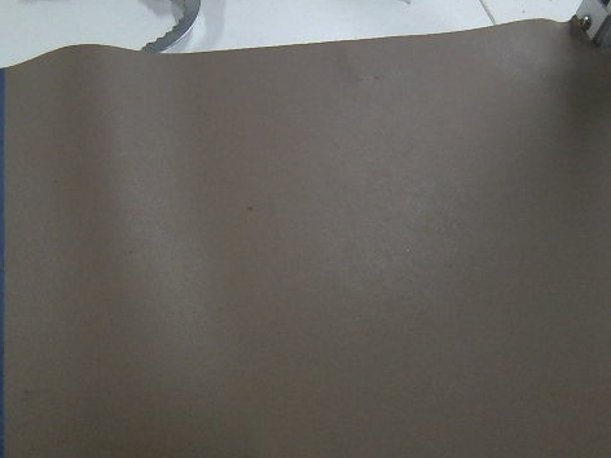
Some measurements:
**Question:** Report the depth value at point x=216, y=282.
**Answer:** Depth: 28.3 centimetres.

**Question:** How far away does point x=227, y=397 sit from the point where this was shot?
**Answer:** Depth: 25.3 centimetres.

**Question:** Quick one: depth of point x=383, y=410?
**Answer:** About 25.6 centimetres from the camera.

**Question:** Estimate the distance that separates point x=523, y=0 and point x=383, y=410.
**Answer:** Somewhere around 50.3 centimetres.

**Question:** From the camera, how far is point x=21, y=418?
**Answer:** Depth: 23.9 centimetres.

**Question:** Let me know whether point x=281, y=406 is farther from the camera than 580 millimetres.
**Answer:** No

